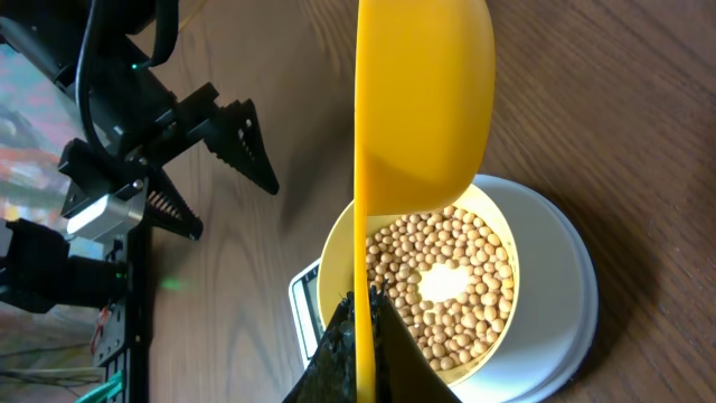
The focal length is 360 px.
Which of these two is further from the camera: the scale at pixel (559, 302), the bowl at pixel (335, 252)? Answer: the bowl
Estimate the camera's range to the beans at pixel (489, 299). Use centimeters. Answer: 19.8 cm
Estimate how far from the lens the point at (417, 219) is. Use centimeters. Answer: 24.1 cm
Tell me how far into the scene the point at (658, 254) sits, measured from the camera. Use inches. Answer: 8.0 in
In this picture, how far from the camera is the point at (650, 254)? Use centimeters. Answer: 20.6 cm
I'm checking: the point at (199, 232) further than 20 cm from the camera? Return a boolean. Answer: true
